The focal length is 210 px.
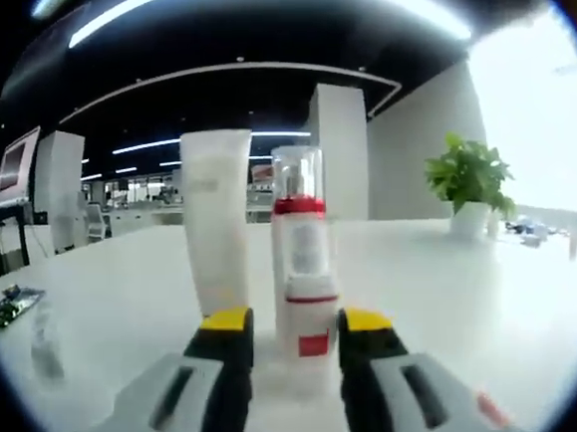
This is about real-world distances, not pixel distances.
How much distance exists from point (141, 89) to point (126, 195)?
8.697 feet

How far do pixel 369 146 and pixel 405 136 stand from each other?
3.449 feet

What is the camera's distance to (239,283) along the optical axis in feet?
0.52

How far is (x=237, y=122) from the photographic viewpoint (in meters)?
4.01

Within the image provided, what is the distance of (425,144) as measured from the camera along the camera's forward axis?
7.223ft

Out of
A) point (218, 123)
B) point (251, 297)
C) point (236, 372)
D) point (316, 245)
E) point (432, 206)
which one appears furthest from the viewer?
point (218, 123)

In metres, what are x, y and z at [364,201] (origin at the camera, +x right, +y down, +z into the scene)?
(1.090, -0.212, 2.882)

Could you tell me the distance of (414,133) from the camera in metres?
2.39

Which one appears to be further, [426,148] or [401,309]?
[426,148]

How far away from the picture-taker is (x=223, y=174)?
150 mm

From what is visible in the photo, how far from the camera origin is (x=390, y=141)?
296.2 centimetres

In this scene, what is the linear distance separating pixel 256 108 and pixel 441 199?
12.108 ft

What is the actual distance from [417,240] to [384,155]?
10.009ft

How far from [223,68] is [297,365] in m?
3.04

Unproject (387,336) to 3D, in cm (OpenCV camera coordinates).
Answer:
(4.2, 5.2, 7.1)

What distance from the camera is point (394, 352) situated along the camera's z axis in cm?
6.0

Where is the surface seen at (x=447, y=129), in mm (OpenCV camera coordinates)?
(1858, -1030, 1774)

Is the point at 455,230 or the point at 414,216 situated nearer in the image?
the point at 455,230

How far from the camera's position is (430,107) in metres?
1.99

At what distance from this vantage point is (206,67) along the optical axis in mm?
2122

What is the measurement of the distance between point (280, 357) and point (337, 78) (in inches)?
129.79

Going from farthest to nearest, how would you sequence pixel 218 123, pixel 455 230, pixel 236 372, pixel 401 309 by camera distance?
pixel 218 123
pixel 455 230
pixel 401 309
pixel 236 372

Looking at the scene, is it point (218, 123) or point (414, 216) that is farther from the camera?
point (218, 123)
